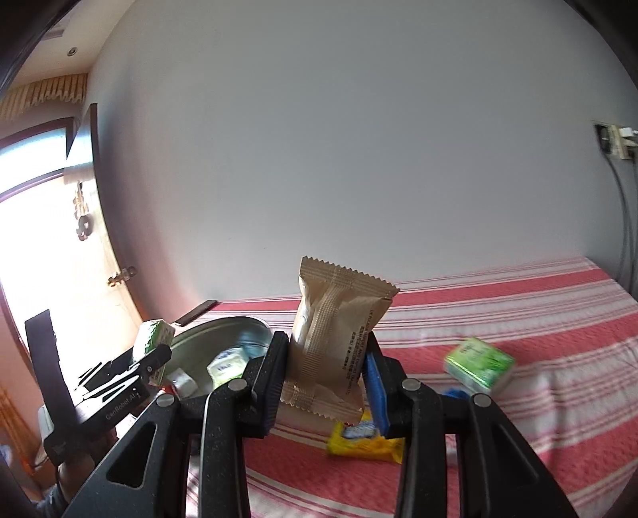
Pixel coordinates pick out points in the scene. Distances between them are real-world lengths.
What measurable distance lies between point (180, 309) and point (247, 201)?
1.666 ft

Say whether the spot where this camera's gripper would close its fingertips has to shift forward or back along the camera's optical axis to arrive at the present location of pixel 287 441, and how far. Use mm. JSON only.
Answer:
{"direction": "forward", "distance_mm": 75}

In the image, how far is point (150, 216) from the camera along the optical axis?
0.63 meters

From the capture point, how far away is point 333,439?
0.17m

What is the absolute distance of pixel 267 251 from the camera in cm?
52.3

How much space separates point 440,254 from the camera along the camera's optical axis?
15.98 inches

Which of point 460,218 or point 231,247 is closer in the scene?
point 460,218

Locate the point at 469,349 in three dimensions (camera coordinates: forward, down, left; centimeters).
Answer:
(20.4, 7.2, -14.7)

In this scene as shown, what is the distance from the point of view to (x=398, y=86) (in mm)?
292

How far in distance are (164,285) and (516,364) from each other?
36.76 inches

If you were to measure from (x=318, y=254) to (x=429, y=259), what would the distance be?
214mm

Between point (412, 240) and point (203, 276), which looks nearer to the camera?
point (412, 240)

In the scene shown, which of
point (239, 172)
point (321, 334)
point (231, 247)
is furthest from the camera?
point (231, 247)

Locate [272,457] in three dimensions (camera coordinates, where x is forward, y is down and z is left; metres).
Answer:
(0.187, 0.174, 0.047)

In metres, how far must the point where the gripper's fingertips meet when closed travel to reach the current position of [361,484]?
0.13

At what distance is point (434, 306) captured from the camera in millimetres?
347

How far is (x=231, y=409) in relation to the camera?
65mm

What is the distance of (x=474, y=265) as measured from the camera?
38.9cm

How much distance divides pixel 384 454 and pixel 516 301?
0.28m

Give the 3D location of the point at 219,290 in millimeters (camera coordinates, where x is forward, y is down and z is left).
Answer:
(625, 39, 272)

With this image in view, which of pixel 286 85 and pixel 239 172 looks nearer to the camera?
pixel 286 85

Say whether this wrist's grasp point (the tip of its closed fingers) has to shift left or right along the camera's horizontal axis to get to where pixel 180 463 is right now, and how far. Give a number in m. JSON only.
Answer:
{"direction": "left", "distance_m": 0.044}

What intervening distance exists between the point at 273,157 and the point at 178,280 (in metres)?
0.51

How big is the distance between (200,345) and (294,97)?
46.6 cm

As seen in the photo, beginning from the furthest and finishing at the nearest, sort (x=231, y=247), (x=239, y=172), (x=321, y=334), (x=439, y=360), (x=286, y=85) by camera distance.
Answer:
(x=231, y=247) → (x=239, y=172) → (x=286, y=85) → (x=439, y=360) → (x=321, y=334)

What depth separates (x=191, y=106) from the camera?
423 mm

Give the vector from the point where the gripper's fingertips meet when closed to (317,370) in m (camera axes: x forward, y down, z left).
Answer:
(-0.025, 0.006, 0.003)
